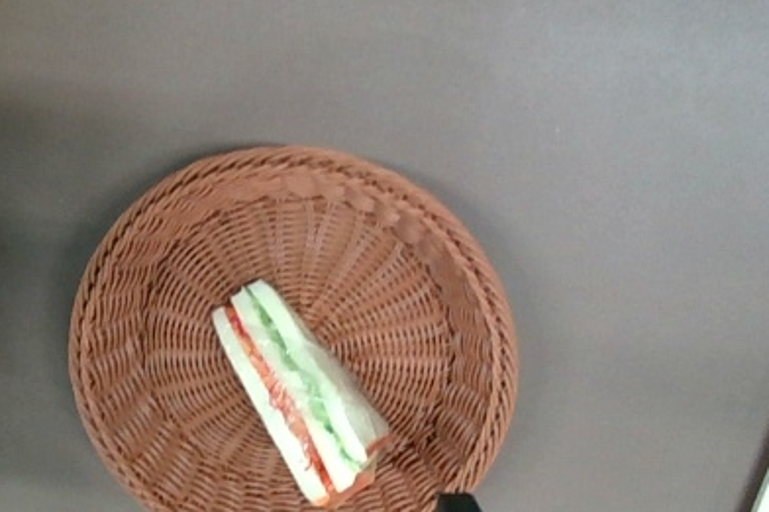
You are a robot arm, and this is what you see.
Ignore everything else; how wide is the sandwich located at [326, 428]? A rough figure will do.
62 millimeters

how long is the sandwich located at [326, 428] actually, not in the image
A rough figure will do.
147 millimeters

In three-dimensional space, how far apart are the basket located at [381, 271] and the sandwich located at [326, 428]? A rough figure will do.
120 millimeters

